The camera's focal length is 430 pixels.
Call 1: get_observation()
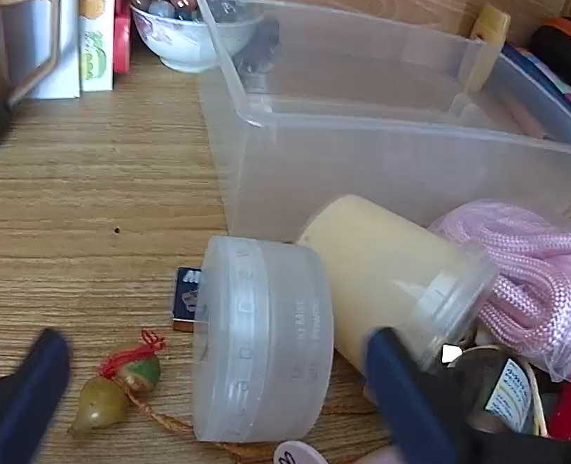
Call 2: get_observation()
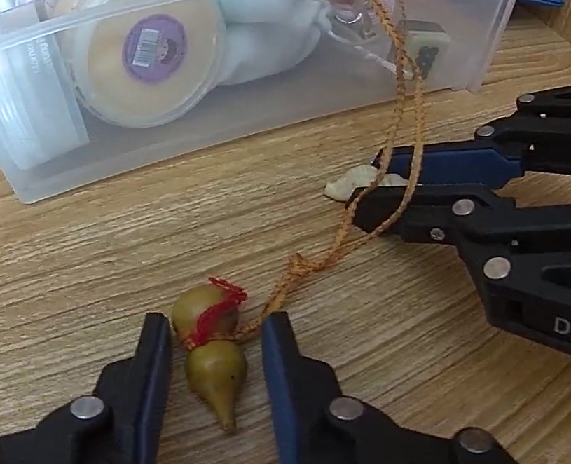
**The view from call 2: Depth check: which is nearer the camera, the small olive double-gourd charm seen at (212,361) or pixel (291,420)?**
Pixel (291,420)

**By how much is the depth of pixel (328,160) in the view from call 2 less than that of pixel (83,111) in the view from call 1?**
7.2 cm

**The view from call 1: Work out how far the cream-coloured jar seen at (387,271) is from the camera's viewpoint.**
Approx. 14.8 cm

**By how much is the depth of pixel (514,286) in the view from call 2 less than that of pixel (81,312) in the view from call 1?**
6.6 cm

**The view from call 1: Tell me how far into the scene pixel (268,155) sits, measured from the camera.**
Approx. 16.7 cm

